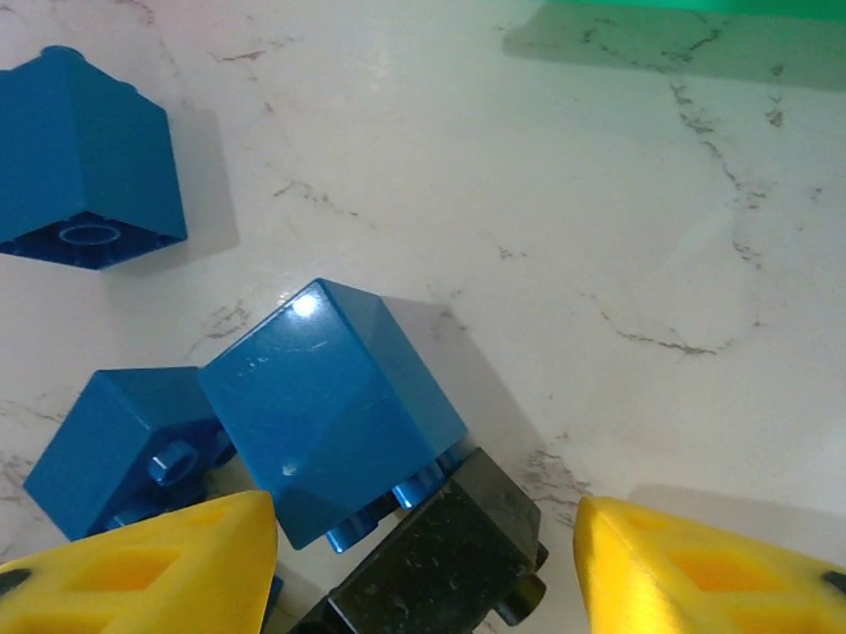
Question: In the end effector frame, what up/down move lines me up with the tilted blue brick near 331,410 (mm)? Roughly is fine. Answer in a sentence.
Answer: It's 19 mm up.

Question: Does the tilted blue brick near 331,410 appear on the left or right relative to the tool tip? Tell me briefly.
Answer: Left, as far as I can tell.

Question: How far are the gripper fingertips from the black brick near 456,588 (mm)? Roughly is fine. Answer in a sentence.
Answer: The fingertips are 13 mm from the black brick near 456,588.

Question: By how much should the gripper move forward to bring its tips level with the tilted blue brick near 331,410 (mm)? Roughly is fine. Tell me briefly.
Answer: Close to 7 mm.

